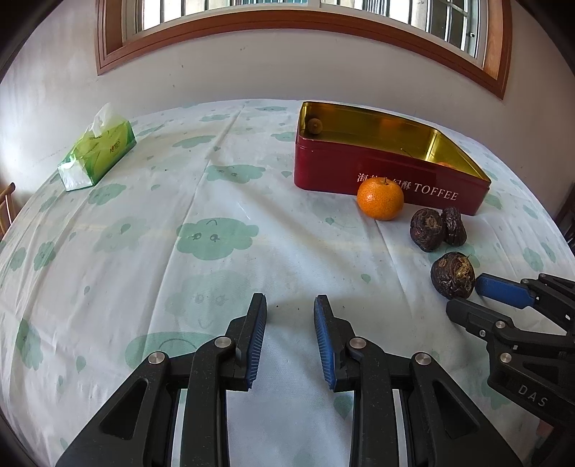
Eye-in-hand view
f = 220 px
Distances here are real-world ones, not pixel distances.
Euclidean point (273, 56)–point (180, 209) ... 58.1 cm
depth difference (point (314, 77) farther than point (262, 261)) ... 36.2 cm
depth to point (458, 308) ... 11.2 cm
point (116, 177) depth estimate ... 23.3 cm
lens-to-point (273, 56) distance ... 46.5 cm
